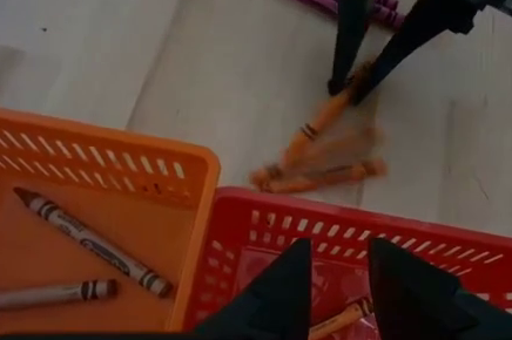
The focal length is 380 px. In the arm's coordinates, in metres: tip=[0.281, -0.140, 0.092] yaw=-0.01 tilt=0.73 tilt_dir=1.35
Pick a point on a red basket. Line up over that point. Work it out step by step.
Red basket: pixel (507, 269)
Where the gripper would land: (295, 294)
Error right in the picture ≈ 0.098 m
Error up in the picture ≈ 0.010 m
Picture right, in the arm's axes = (cos(yaw), sin(yaw)) = (cos(-0.01), sin(-0.01)) = (1.000, -0.010)
Picture up, in the arm's axes = (-sin(yaw), cos(yaw)) = (0.010, 1.000)
Move = error right * picture right + error up * picture up = 0.098 * (1.000, -0.010) + 0.010 * (0.010, 1.000) = (0.098, 0.009) m
Goal = tip + move = (0.281, -0.140) + (0.098, 0.009) = (0.379, -0.131) m
Distance to move = sqrt(0.098^2 + 0.009^2) = 0.098 m
Lined up before moving (within 0.02 m)? 0.098 >= 0.02, so no
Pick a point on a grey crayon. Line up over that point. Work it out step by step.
Grey crayon: pixel (45, 208)
Where the gripper would land: (295, 294)
Error right in the picture ≈ -0.128 m
Error up in the picture ≈ 0.039 m
Picture right, in the arm's axes = (cos(yaw), sin(yaw)) = (cos(-0.01), sin(-0.01)) = (1.000, -0.010)
Picture up, in the arm's axes = (-sin(yaw), cos(yaw)) = (0.010, 1.000)
Move = error right * picture right + error up * picture up = -0.128 * (1.000, -0.010) + 0.039 * (0.010, 1.000) = (-0.128, 0.040) m
Goal = tip + move = (0.281, -0.140) + (-0.128, 0.040) = (0.153, -0.100) m
Distance to move = sqrt((-0.128)^2 + 0.040^2) = 0.134 m
Lined up before moving (within 0.02 m)? 0.134 >= 0.02, so no
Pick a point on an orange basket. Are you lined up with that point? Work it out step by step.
Orange basket: pixel (128, 181)
Where the gripper would land: (295, 294)
Error right in the picture ≈ -0.085 m
Error up in the picture ≈ 0.049 m
Picture right, in the arm's axes = (cos(yaw), sin(yaw)) = (cos(-0.01), sin(-0.01)) = (1.000, -0.010)
Picture up, in the arm's axes = (-sin(yaw), cos(yaw)) = (0.010, 1.000)
Move = error right * picture right + error up * picture up = -0.085 * (1.000, -0.010) + 0.049 * (0.010, 1.000) = (-0.085, 0.050) m
Goal = tip + move = (0.281, -0.140) + (-0.085, 0.050) = (0.196, -0.090) m
Distance to move = sqrt((-0.085)^2 + 0.050^2) = 0.099 m
Lined up (within 0.02 m)? 0.099 >= 0.02, so no
